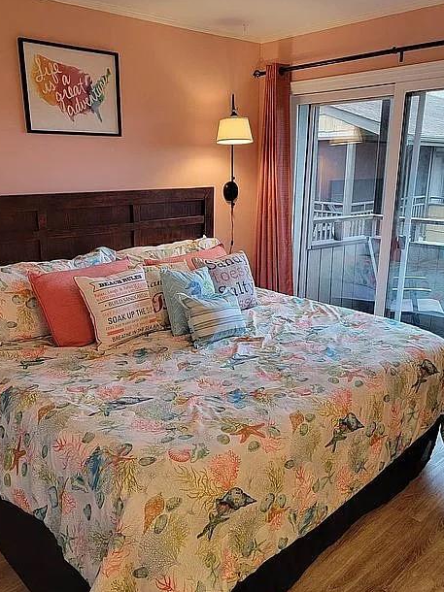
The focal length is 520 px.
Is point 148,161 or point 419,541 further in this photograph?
point 148,161

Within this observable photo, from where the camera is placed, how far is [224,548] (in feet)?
4.95

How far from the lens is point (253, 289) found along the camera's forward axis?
3.17 meters

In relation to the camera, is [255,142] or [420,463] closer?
[420,463]

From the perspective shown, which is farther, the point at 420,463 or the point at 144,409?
the point at 420,463

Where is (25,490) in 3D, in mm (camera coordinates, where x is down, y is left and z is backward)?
(672, 677, -1782)

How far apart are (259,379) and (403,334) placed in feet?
3.07

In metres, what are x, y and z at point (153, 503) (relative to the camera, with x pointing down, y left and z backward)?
(0.57, 0.19, -1.42)

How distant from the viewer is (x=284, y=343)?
2.56 meters

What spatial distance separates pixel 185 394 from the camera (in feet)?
6.48

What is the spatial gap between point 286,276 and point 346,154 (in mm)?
1018

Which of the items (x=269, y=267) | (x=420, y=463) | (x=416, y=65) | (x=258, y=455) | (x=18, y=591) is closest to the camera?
(x=258, y=455)

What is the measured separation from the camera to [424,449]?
8.54ft

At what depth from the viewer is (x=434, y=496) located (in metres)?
2.51

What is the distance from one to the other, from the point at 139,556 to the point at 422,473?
1.83 metres

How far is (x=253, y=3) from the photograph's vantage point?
3148 millimetres

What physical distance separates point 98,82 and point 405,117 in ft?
6.47

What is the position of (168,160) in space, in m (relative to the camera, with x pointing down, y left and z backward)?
(-0.95, 0.37, -3.67)

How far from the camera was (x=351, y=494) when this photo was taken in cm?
203

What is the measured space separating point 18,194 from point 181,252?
1029 mm

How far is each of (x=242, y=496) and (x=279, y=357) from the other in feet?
2.91

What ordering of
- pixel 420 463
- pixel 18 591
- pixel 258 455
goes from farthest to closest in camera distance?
pixel 420 463 → pixel 18 591 → pixel 258 455

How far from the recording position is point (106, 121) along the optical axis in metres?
3.28
